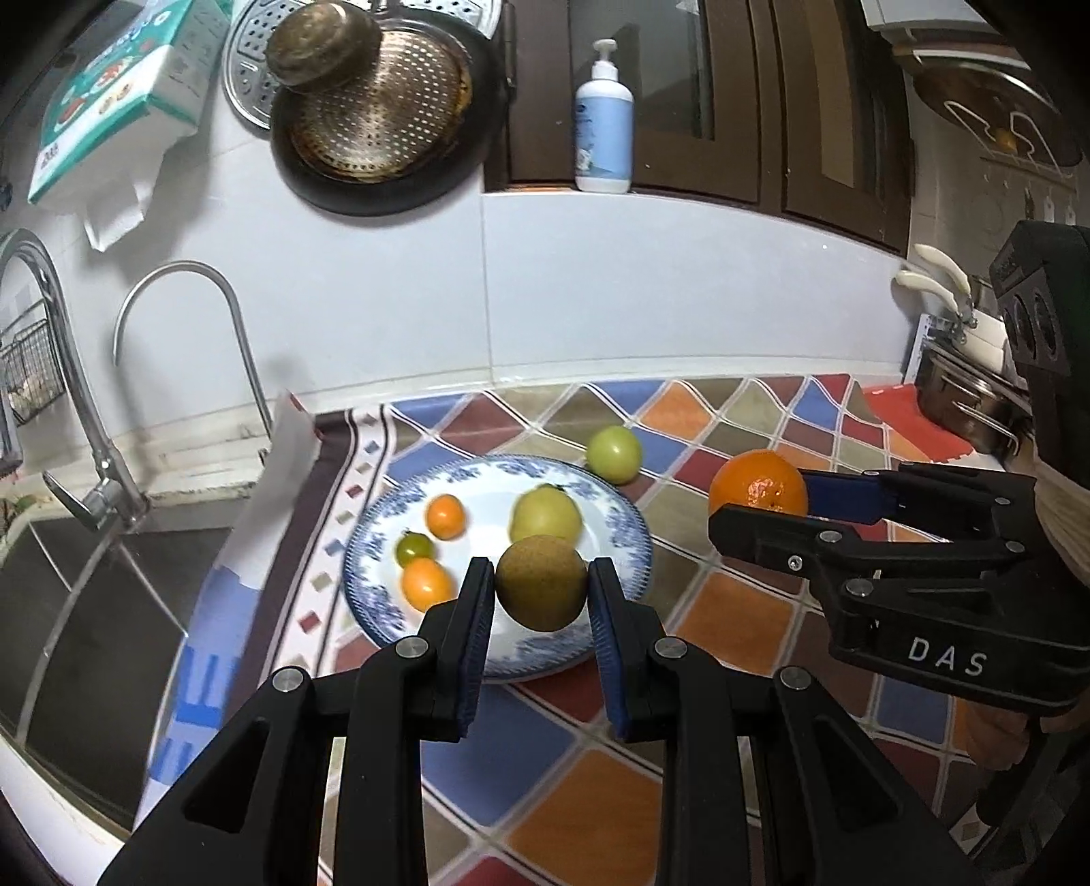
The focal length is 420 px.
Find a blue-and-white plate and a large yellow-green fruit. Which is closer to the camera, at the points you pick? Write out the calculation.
Blue-and-white plate: at (490, 484), depth ≈ 35.5 cm
Large yellow-green fruit: at (539, 573), depth ≈ 10.9 cm
Comparison: 10.9 < 35.5
Closer to the camera: large yellow-green fruit
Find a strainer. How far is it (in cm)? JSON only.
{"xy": [380, 142], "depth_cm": 25.8}
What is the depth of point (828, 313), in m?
0.464
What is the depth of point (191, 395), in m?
0.377
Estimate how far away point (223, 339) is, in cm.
35.5
